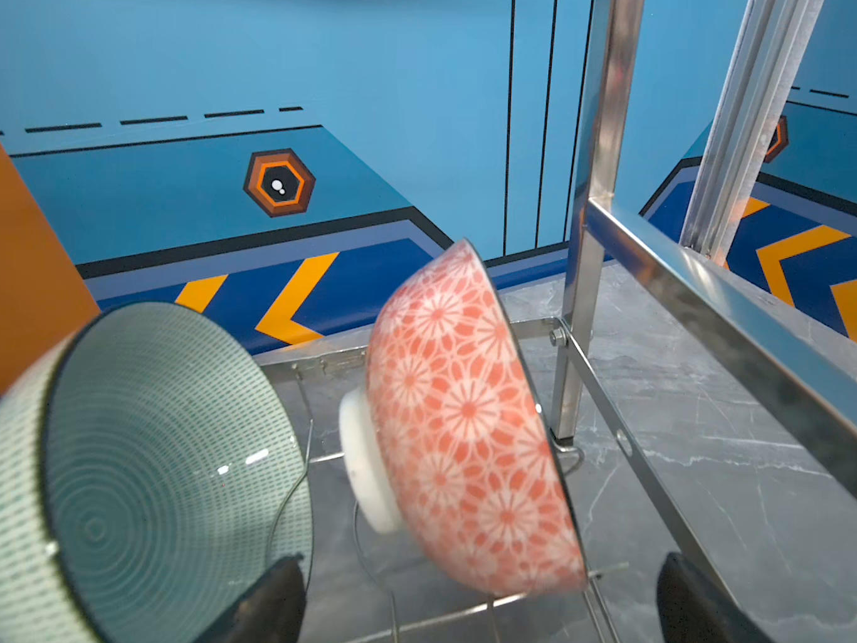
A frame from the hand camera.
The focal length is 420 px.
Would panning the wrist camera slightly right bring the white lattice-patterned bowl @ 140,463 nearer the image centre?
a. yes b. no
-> b.
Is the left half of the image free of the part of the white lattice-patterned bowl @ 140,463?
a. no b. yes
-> a.
